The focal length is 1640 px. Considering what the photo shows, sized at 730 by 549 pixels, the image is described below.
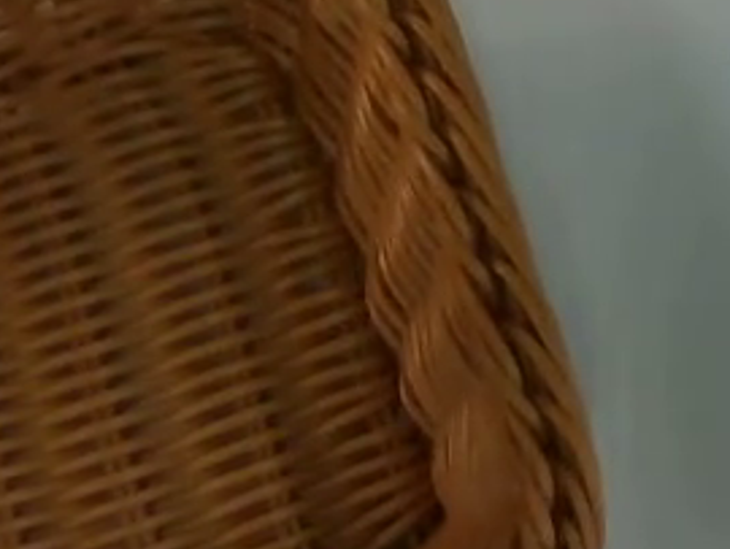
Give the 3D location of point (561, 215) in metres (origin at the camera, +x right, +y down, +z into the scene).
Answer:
(0.043, -0.013, 0.364)

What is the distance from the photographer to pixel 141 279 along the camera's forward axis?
1.180ft

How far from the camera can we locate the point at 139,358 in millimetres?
354

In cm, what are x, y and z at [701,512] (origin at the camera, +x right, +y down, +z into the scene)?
(7.1, 5.0, 34.0)

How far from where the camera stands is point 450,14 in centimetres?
31.8

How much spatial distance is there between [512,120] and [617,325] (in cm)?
5.3

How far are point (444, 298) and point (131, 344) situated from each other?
78 millimetres

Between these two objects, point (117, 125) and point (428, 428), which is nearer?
point (428, 428)

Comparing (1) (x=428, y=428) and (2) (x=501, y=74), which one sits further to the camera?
(2) (x=501, y=74)

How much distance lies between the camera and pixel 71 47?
375 mm

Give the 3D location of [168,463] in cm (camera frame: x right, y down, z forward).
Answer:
(-4.1, 4.0, 34.6)

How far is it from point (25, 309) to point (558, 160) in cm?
12.0

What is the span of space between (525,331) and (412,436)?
59 mm

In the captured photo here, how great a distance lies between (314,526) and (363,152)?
7.8 centimetres

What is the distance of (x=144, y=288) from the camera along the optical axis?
359mm

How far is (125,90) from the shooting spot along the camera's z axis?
1.228 ft

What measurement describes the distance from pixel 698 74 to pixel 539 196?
4.5 centimetres

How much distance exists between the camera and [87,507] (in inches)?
13.60

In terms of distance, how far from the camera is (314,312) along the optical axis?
0.352m

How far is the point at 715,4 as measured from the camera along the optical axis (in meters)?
0.373
